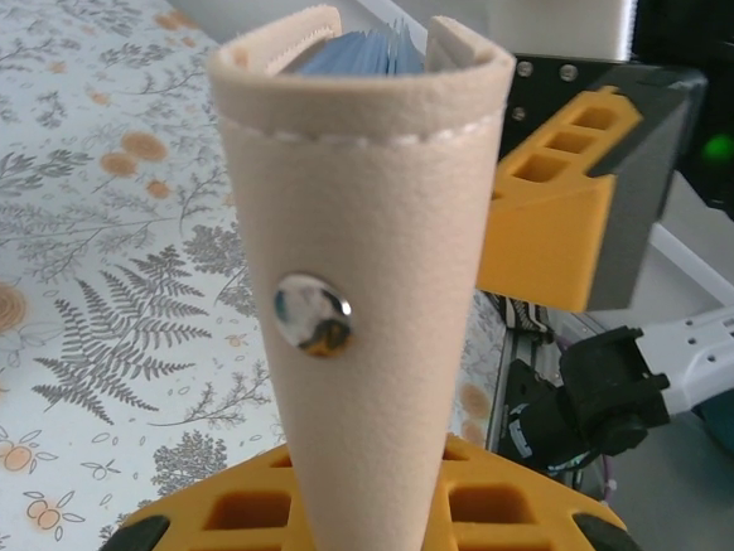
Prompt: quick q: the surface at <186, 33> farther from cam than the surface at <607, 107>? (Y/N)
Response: Y

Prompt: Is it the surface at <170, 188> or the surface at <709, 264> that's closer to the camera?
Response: The surface at <170, 188>

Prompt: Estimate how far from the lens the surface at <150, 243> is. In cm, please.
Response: About 39.8 cm

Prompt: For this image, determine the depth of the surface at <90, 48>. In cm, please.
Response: About 50.7 cm

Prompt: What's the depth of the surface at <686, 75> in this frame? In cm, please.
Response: About 13.3 cm

